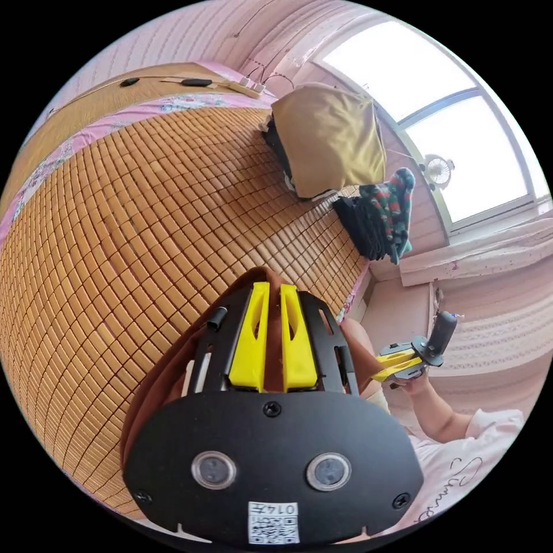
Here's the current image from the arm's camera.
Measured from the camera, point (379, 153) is 364 mm away.
